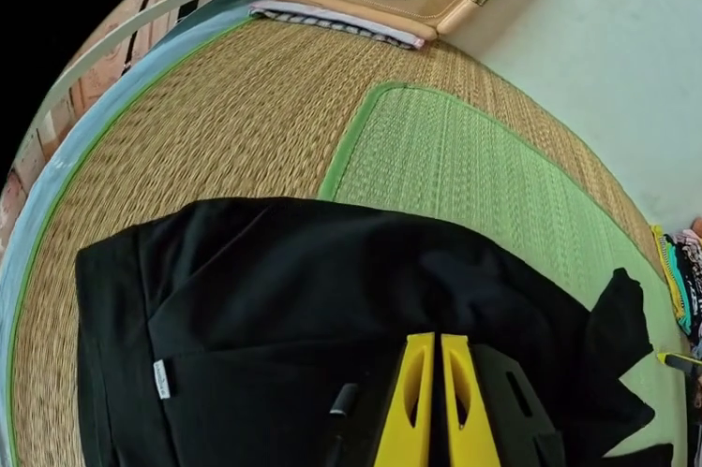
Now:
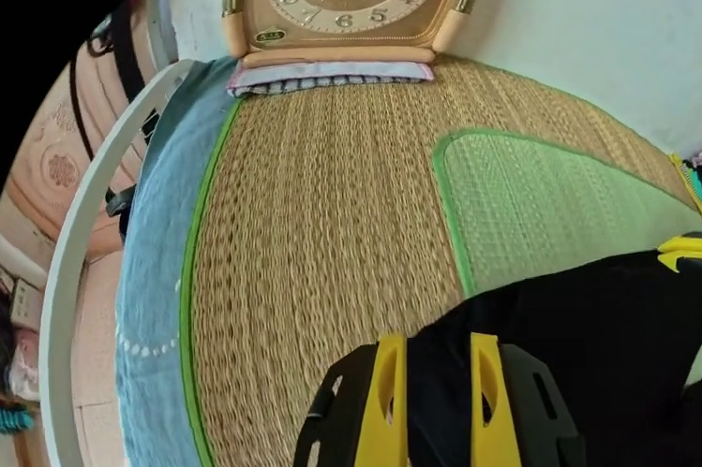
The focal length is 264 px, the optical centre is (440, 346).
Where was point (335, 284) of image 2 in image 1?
[201, 143]
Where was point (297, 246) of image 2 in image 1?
[198, 110]
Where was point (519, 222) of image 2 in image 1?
[437, 164]
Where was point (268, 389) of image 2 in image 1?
[94, 215]
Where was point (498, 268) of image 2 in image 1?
[381, 184]
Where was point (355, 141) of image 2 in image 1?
[311, 60]
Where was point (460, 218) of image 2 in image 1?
[365, 133]
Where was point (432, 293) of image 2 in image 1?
[284, 175]
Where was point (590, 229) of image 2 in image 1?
[529, 215]
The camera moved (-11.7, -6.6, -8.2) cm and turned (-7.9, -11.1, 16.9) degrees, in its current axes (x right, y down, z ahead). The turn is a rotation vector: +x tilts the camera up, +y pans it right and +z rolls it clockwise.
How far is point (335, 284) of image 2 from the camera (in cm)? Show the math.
Match in image 1: (201, 143)
Lens distortion: too large to triangulate
Depth ≈ 21.6 cm
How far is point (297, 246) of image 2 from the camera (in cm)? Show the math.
Match in image 1: (198, 110)
Lens distortion: too large to triangulate
Depth ≈ 21.0 cm
